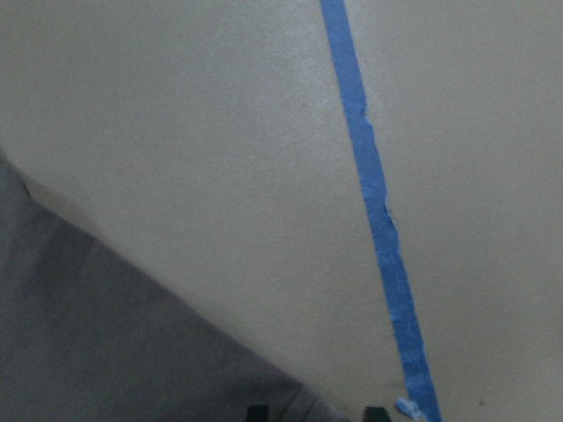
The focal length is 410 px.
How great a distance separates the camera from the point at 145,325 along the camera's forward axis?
15.8 cm

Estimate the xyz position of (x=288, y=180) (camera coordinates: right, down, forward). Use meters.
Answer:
(0.003, -0.012, 0.165)

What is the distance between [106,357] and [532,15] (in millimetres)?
225

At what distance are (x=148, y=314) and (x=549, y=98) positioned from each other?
185 mm

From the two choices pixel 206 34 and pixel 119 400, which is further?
pixel 206 34

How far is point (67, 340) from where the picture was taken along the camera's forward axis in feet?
0.519

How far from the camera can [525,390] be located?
0.152 m

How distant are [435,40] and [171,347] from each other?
6.53 inches

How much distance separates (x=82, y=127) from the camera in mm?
170

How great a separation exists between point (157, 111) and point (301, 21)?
7.3cm

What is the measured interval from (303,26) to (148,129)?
0.261 feet

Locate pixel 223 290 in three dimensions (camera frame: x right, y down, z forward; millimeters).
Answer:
(-23, 32, 160)

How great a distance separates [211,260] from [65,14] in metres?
0.126

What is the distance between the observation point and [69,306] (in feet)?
0.525

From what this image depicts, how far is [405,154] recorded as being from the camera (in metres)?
0.166

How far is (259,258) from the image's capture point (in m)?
0.161

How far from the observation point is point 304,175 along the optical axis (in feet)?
0.543

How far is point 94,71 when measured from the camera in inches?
6.83

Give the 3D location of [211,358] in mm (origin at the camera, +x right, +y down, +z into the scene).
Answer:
(-27, 57, 156)
